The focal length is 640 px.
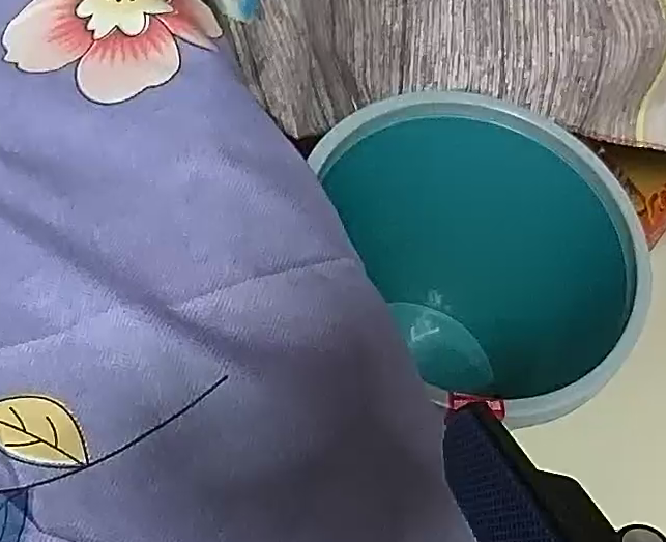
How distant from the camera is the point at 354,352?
257 mm

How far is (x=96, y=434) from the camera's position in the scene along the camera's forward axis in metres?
0.230

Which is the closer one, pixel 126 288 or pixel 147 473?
pixel 147 473

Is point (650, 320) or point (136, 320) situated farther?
point (650, 320)

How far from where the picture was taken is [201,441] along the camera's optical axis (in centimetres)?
23.0

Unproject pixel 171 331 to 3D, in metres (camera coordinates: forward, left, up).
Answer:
(0.249, 0.064, -0.024)

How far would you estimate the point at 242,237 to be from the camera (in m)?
0.275

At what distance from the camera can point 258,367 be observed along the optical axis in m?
0.244

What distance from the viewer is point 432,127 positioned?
0.444m

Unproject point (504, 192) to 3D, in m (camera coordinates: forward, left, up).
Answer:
(0.473, -0.133, 0.057)

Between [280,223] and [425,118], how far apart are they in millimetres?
198

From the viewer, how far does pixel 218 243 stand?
0.893 feet

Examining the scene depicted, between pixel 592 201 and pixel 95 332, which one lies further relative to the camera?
pixel 592 201

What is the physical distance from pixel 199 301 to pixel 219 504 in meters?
0.084

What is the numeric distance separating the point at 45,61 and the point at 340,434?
10.43 inches

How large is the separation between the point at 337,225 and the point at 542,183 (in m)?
0.218

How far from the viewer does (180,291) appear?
25.8 centimetres

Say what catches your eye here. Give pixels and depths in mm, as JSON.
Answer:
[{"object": "teal bin", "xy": [503, 210], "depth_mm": 481}]
